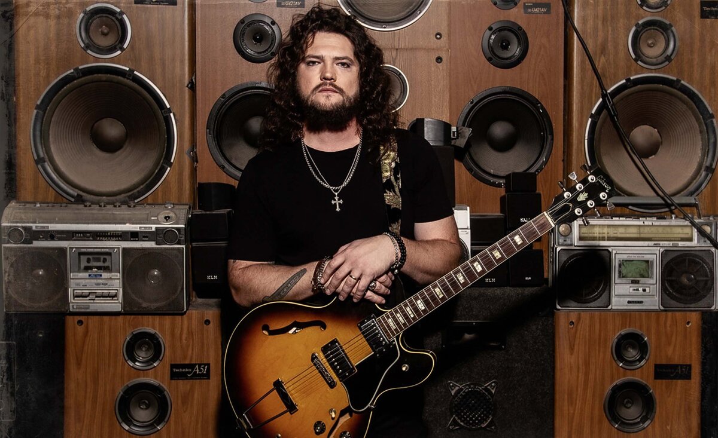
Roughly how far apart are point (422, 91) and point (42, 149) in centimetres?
145

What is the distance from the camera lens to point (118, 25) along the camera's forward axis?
7.32ft

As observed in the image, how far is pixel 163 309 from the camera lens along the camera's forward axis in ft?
6.96

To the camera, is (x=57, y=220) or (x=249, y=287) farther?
(x=57, y=220)

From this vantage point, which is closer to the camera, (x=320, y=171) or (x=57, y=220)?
(x=320, y=171)

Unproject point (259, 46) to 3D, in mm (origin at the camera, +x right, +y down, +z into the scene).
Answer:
(-385, -672, 2336)

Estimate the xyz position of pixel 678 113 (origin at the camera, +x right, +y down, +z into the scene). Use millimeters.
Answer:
(1234, -406, 2320)

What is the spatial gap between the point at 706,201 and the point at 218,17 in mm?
2014

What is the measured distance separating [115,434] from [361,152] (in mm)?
1368

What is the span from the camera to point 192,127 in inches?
90.4

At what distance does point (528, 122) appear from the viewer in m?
2.42

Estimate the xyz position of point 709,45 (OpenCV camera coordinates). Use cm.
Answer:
(135, -67, 232)

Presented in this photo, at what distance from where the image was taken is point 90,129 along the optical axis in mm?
2250

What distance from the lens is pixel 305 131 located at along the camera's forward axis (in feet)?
5.71

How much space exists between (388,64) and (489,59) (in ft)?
1.41

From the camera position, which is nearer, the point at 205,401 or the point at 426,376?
the point at 426,376

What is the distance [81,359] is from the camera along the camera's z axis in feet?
6.98

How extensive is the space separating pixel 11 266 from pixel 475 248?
5.39 feet

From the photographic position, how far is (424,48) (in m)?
2.42

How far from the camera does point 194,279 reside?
7.14 feet

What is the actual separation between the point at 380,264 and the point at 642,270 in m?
1.26
